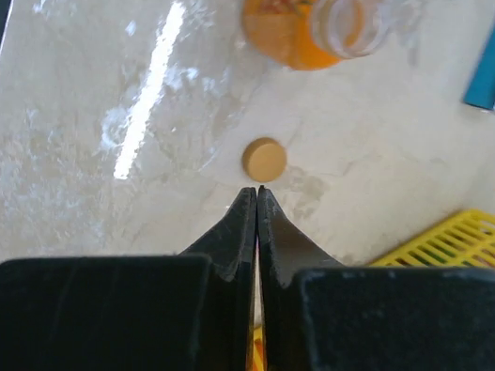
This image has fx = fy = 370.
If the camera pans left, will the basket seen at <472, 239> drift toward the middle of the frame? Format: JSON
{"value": "no"}
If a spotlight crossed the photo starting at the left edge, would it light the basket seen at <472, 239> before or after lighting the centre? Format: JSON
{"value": "after"}
